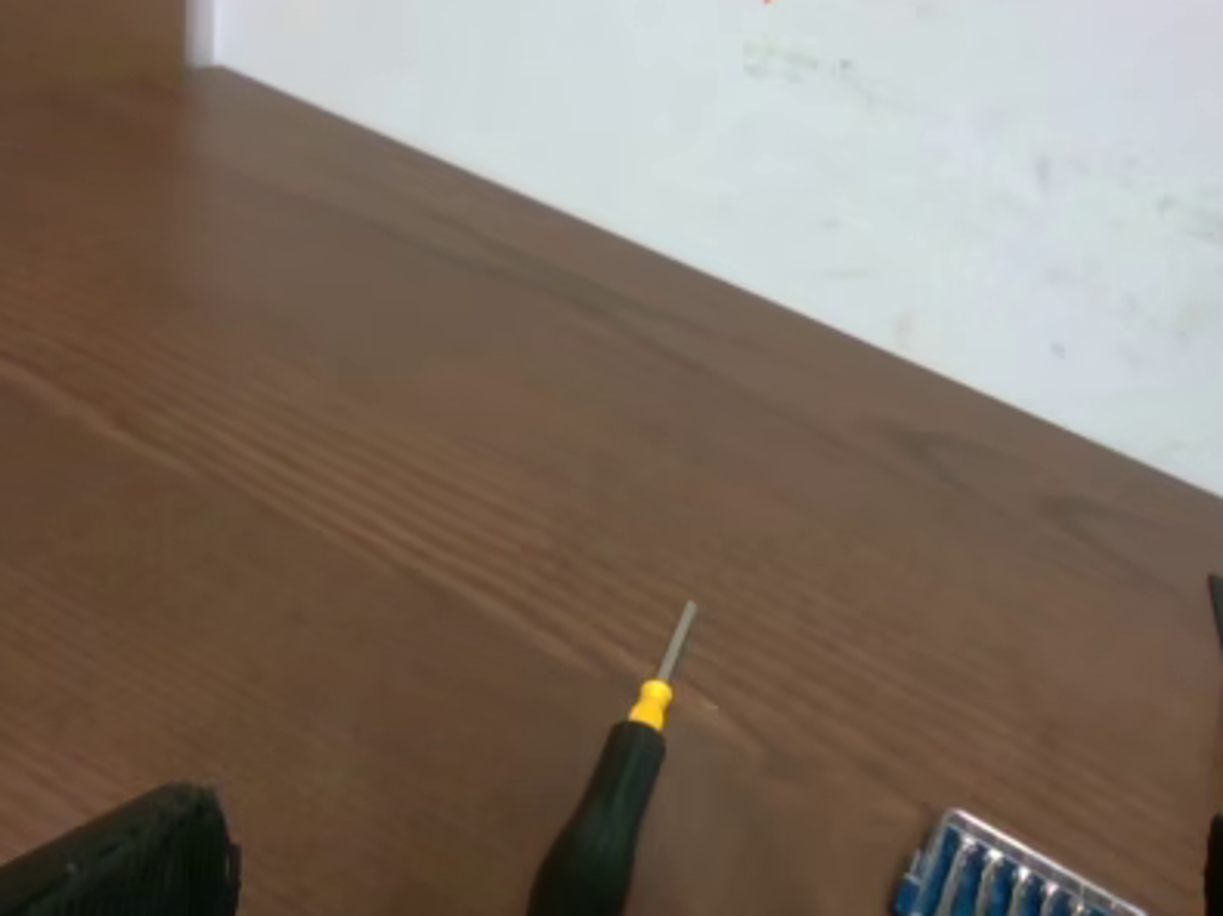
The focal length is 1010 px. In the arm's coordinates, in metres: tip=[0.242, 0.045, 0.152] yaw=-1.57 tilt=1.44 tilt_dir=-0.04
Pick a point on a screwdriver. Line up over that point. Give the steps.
Screwdriver: pixel (589, 858)
Going straight down, the gripper lands: below the image
Error right in the image ≈ 0.009 m
Error up in the image ≈ 0.102 m
Image right, in the arm's axes = (cos(yaw), sin(yaw)) = (cos(-1.57), sin(-1.57)) = (0.001, -1.000)
Image up, in the arm's axes = (-sin(yaw), cos(yaw)) = (1.000, 0.001)
Move = error right * image right + error up * image up = 0.009 * (0.001, -1.000) + 0.102 * (1.000, 0.001) = (0.102, -0.009) m
Target = tip + move = (0.242, 0.045) + (0.102, -0.009) = (0.344, 0.036) m
Length of the move = sqrt(0.102^2 + (-0.009)^2) = 0.102 m
Lined up to begin with (within 0.02 m)? 0.102 >= 0.02, so no
